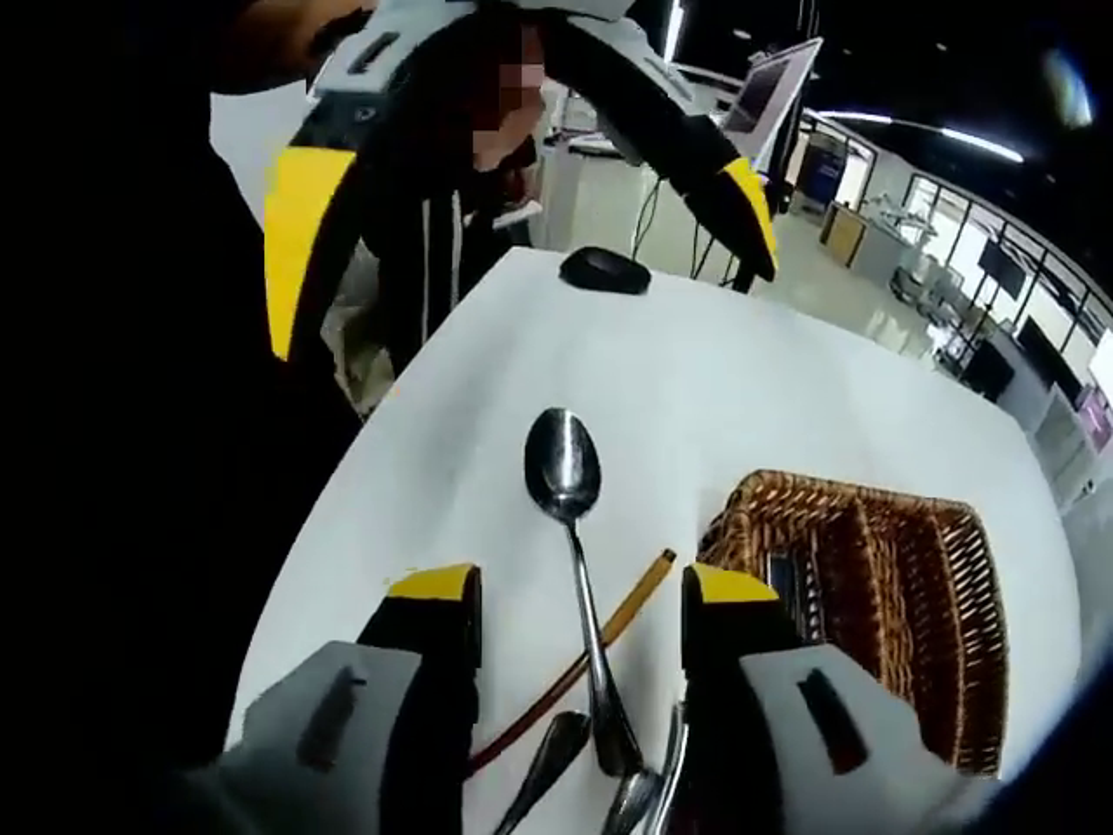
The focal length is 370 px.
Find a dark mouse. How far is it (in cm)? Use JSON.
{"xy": [606, 270], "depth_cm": 37.3}
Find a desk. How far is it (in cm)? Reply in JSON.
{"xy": [731, 383], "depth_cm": 29.8}
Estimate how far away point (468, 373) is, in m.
0.268
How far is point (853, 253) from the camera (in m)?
3.434
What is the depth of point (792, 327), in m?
0.389
